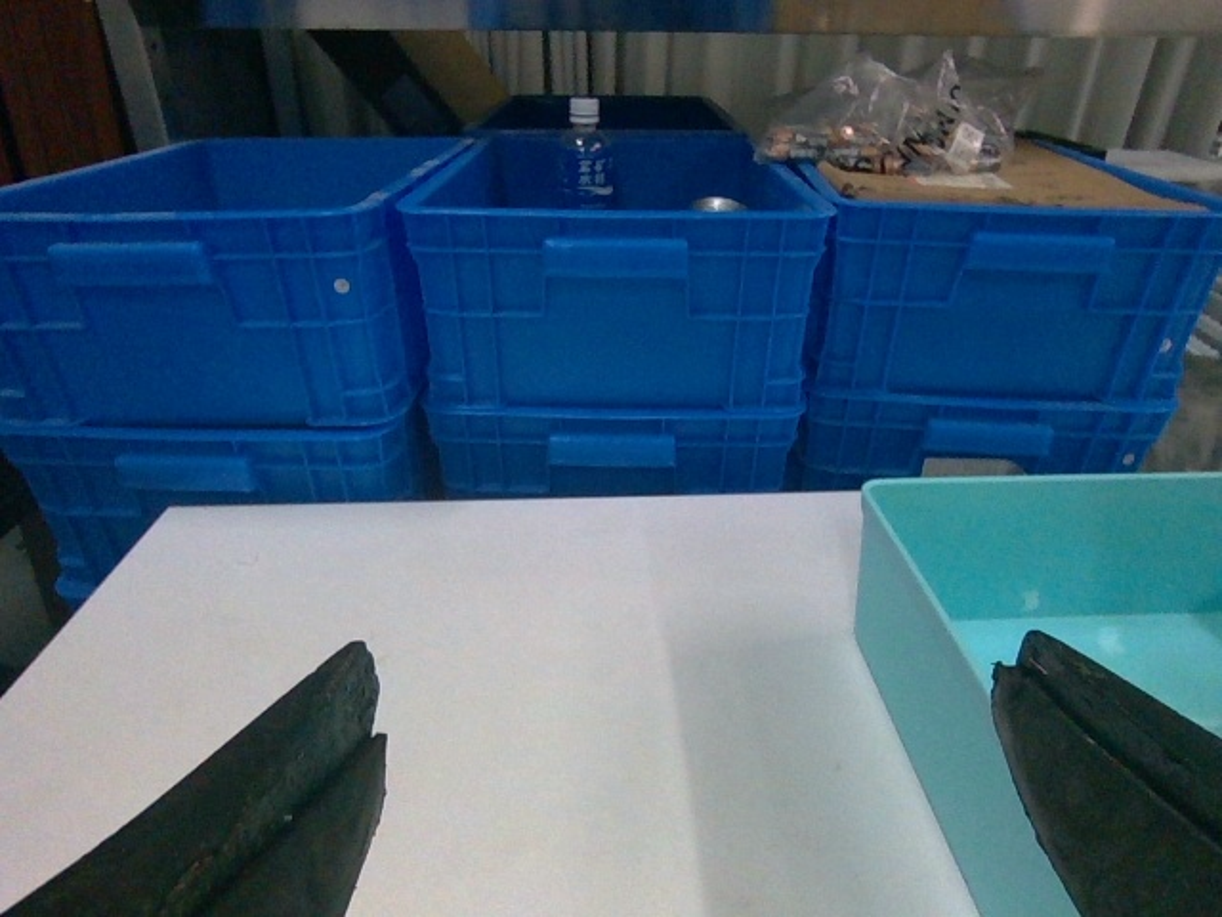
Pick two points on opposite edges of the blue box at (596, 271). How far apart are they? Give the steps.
Actual size ≈ 28.9 cm
Edge pixels: (421, 271), (812, 271)
Size in the image = 812 - 421 = 391 px
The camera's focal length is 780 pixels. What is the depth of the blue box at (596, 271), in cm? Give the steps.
Depth = focal length * actual size / size in the image = 780 * 28.9 / 391 = 57.7 cm
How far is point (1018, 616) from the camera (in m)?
0.479
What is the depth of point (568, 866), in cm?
34.2
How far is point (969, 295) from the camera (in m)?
0.614
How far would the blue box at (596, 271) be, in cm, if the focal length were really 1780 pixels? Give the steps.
Depth = focal length * actual size / size in the image = 1780 * 28.9 / 391 = 131.6 cm
